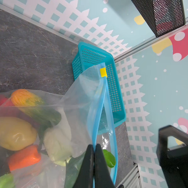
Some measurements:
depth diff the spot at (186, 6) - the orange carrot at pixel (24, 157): 27.1cm.
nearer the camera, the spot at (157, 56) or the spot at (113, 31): The spot at (113, 31).
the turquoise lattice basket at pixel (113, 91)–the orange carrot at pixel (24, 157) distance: 47.3cm.
